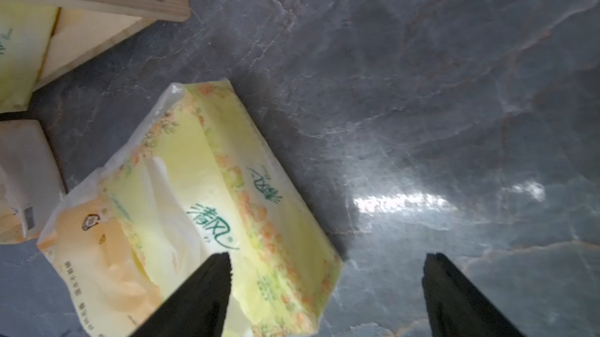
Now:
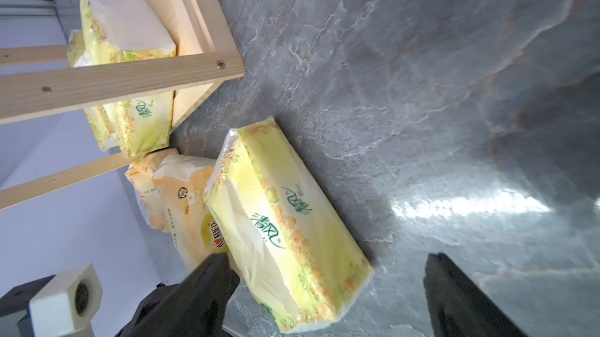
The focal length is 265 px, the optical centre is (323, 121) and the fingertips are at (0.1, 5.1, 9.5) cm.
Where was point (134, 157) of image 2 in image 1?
out of view
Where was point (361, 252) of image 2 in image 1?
[332, 246]
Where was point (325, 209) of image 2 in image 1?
[294, 197]
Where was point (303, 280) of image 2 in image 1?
[265, 288]
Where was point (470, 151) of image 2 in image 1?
[479, 131]
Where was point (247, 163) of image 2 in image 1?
[195, 134]
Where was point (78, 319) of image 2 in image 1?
out of view
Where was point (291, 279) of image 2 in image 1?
[245, 288]
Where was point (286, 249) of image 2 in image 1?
[242, 249]
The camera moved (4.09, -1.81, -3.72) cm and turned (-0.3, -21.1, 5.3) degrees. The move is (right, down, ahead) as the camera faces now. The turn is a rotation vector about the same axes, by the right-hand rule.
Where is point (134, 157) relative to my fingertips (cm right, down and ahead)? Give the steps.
In image 1: out of view, so can't triangulate
Estimated depth ≈ 27.7 cm
Right of the camera ≈ -19.8 cm
Down from the camera ≈ 3.5 cm
From the fingertips = (right, down, depth) - fingertips = (-19.8, 3.5, 27.7) - (0.1, 5.1, 9.5) = (-19.9, -1.6, 18.2) cm
Between the fingers? no
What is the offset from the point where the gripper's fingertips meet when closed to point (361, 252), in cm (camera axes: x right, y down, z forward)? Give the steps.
In image 1: (332, 246)
Lens distortion: small
Corrected for the turn = (332, 246) rotated by (0.3, 21.1, -5.3) degrees = (449, 250)
Parallax in x = 449 - 361 = 88 px
Pixels from centre = 449 - 323 = 126 px
Depth = (focal length * move right - pixels from centre * move ahead) / parallax = (265 * 4.09 - 126 * (-3.72)) / 88 = (1083.85 - (-468.72)) / 88 = 1552.57 / 88 = 17.6 cm
Right of the camera ≈ 2.5 cm
Down from the camera ≈ 8.1 cm
From the fingertips = (right, down, depth) - fingertips = (2.5, 8.1, 17.6) - (0.1, 5.1, 9.5) = (2.4, 3.0, 8.1) cm
Between the fingers? no
